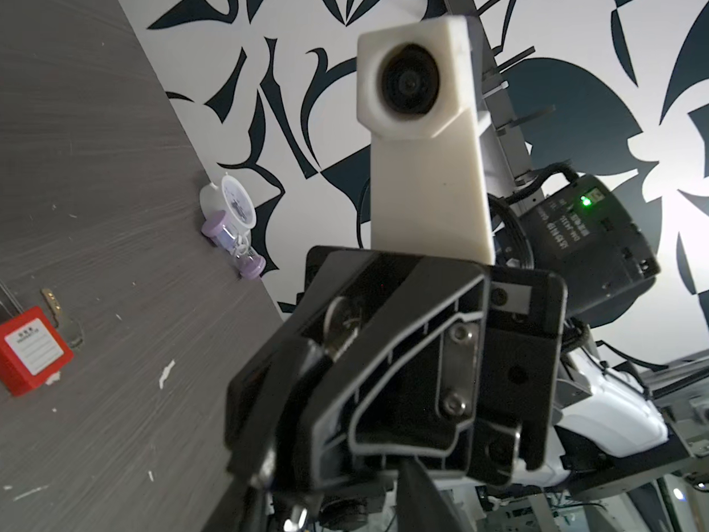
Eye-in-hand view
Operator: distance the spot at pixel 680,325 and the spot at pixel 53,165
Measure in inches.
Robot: 35 inches.
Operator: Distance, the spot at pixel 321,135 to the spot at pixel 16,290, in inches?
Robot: 18 inches.
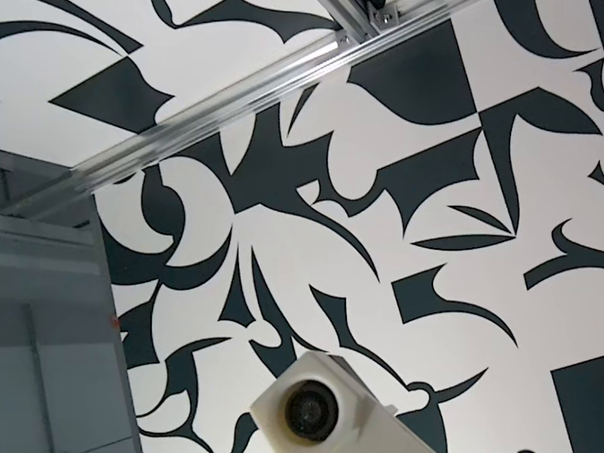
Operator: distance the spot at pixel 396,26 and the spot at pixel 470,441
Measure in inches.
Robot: 21 inches.
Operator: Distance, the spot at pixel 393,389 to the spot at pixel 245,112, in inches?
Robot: 18 inches.
